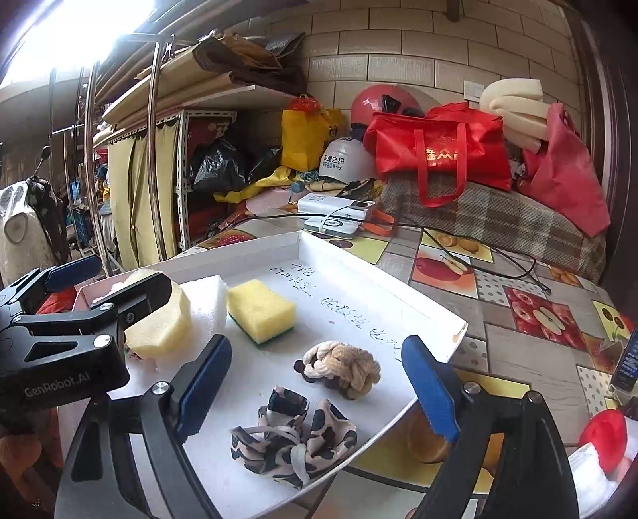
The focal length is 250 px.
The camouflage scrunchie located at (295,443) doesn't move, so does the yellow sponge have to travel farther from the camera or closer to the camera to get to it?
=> closer
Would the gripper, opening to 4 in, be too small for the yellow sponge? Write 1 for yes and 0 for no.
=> 0
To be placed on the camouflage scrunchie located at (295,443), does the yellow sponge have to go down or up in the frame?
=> down
